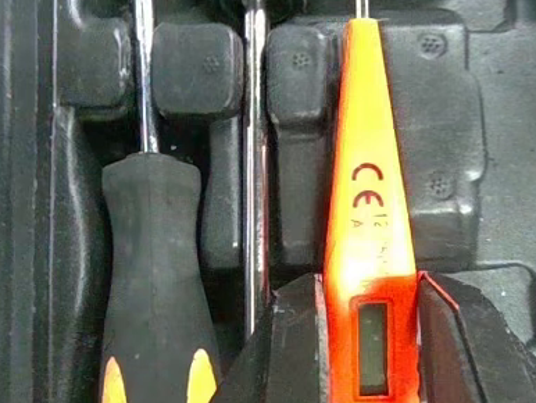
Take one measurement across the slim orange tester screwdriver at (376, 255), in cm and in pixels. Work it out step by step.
Real size ≈ 1.6 cm
Edge pixels: (323, 256), (414, 255)
Size in pixels = √((414 - 323)² + (256 - 255)²) = 91 px
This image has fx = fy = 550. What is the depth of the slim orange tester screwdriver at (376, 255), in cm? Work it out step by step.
Depth = focal length · real size / size in pixels = 550 · 1.6 / 91 = 9.7 cm
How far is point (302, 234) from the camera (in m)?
0.109
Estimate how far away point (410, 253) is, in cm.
9.5
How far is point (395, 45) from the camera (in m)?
0.107
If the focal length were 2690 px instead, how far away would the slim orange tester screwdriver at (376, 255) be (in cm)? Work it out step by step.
Depth = focal length · real size / size in pixels = 2690 · 1.6 / 91 = 47.3 cm
